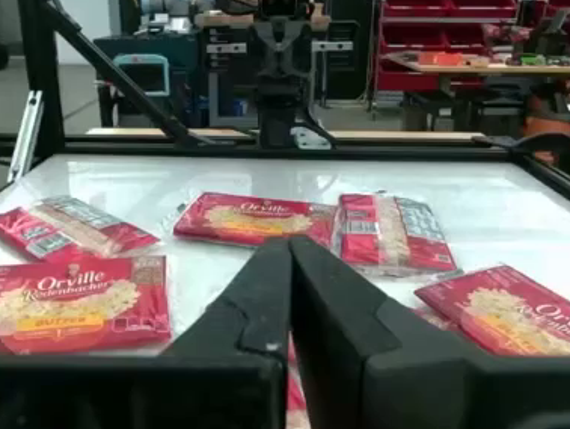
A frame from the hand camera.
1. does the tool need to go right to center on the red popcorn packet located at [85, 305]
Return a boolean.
False
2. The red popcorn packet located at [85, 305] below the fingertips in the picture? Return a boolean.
True
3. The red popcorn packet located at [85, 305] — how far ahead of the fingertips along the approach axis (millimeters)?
218
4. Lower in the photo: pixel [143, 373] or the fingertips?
Pixel [143, 373]
